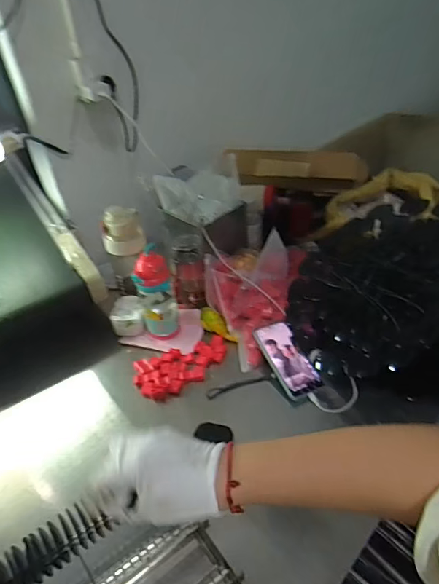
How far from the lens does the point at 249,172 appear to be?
3.762ft

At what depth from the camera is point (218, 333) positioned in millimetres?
944

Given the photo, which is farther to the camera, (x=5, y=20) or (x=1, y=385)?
(x=1, y=385)

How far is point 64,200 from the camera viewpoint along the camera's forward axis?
1.055 metres

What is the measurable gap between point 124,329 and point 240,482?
2.070 ft

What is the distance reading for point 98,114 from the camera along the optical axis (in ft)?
3.289

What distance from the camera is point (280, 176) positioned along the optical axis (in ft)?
3.728

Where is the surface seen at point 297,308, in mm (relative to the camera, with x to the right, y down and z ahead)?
(174, 36, 942)

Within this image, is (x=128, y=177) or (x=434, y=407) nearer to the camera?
(x=434, y=407)

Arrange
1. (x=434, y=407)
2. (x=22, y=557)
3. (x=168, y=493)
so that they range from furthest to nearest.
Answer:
1. (x=434, y=407)
2. (x=22, y=557)
3. (x=168, y=493)

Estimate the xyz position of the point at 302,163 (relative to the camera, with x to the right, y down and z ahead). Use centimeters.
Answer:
(21.7, -33.4, 110.1)

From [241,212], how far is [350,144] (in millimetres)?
1103

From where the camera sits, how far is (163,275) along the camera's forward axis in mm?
872

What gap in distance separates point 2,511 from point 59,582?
0.461 feet

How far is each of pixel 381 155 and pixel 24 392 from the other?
168.8 centimetres

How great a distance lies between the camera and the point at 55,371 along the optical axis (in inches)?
39.81

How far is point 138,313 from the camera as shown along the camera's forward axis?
0.945m

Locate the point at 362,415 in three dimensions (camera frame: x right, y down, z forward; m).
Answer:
(0.274, 0.238, 0.816)

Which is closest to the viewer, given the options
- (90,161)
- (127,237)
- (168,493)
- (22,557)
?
(168,493)

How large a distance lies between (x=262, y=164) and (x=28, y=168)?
63.4cm

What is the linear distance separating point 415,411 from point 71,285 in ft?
2.483

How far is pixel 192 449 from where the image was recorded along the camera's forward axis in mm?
387
